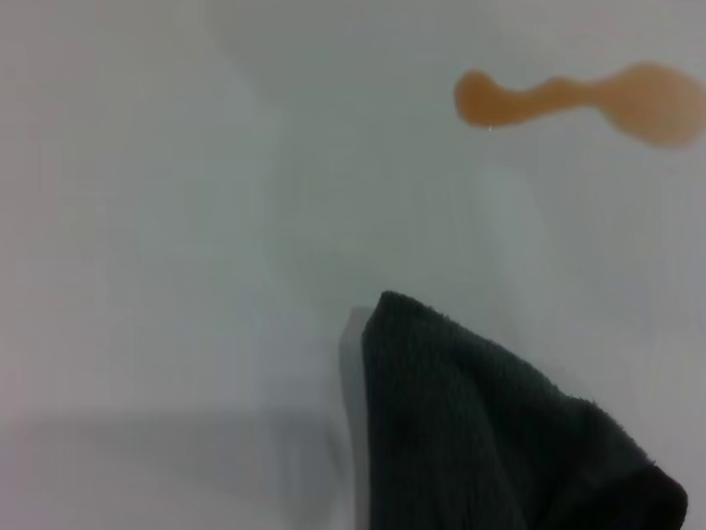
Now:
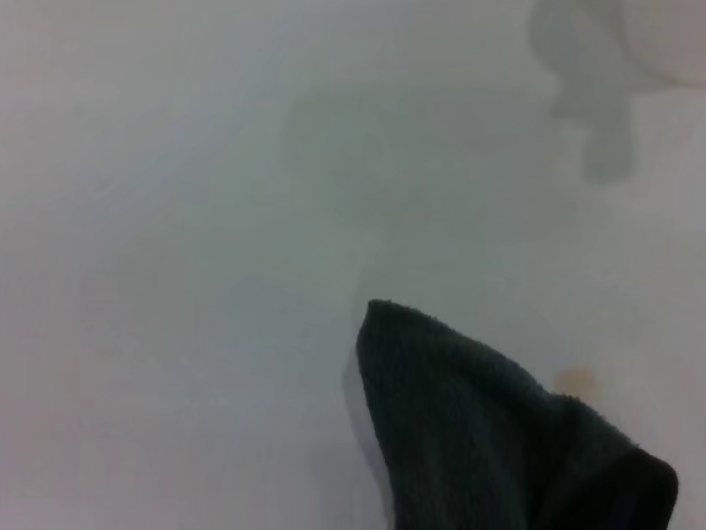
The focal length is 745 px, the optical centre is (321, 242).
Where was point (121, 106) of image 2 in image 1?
out of view
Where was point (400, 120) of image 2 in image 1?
out of view
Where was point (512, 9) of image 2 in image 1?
out of view
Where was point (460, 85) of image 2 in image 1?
out of view
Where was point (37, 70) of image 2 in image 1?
out of view
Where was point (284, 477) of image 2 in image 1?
[203, 93]
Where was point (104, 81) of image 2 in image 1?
out of view
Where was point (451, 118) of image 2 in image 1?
out of view
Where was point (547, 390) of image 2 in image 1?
moved
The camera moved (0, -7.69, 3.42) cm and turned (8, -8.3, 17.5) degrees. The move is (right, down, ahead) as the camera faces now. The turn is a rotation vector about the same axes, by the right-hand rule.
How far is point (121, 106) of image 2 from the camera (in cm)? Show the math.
In image 1: out of view, so can't triangulate
Depth ~ 31.5 cm
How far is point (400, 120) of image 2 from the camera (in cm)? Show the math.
In image 1: out of view, so can't triangulate
Depth ~ 28.2 cm
